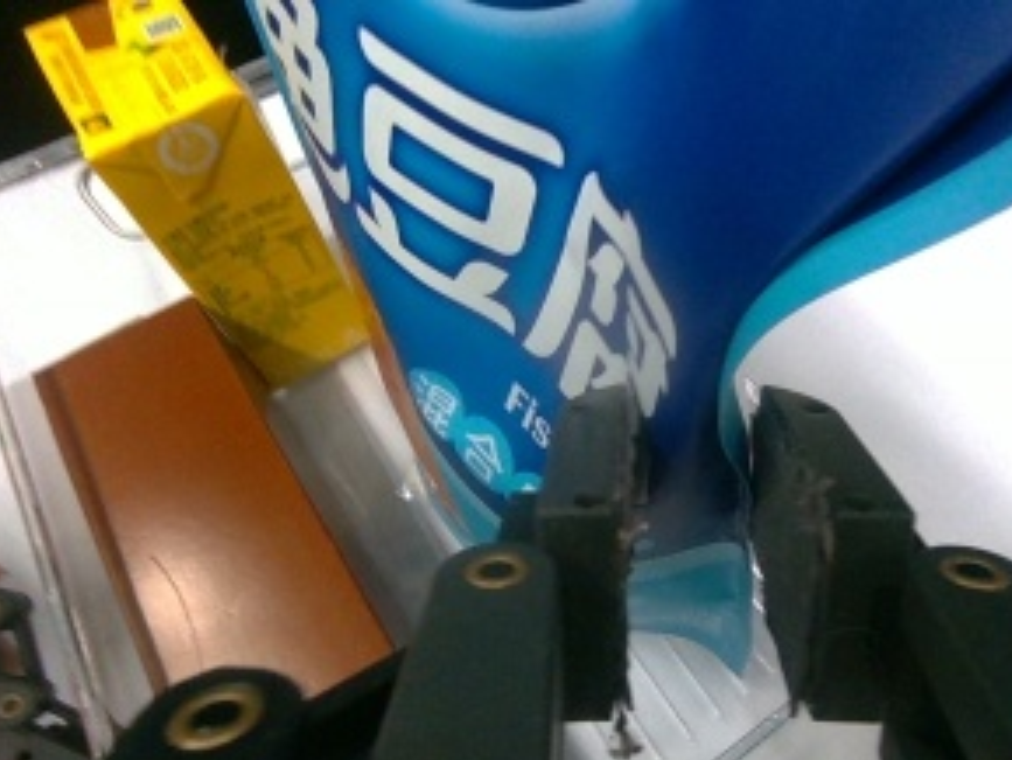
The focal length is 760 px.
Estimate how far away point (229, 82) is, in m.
0.190
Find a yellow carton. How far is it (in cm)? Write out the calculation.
Position in the image: (159, 110)
Opposite edges: (138, 216), (270, 145)
Apparent span = √((270 − 138)² + (216 − 145)²) = 150 px
True span ≈ 3.8 cm
Distance from the camera = focal length × true span / apparent span = 760 × 3.8 / 150 = 19.3 cm
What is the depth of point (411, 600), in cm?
23.6
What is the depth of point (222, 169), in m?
0.201
